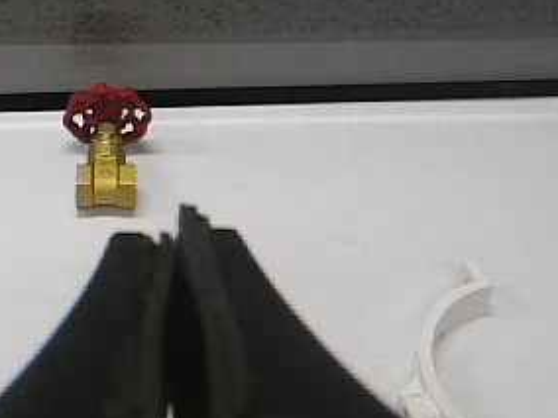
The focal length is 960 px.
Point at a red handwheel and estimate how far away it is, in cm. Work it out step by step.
Pixel: (101, 104)
Opposite edges: (65, 114), (149, 110)
Size in pixels = √((149 - 65)² + (114 - 110)²) = 84 px
True size ≈ 4.9 cm
Depth = focal length × true size / size in pixels = 960 × 4.9 / 84 = 56.0 cm
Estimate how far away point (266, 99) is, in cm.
64.0
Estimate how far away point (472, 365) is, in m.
0.449
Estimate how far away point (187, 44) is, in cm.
60.2
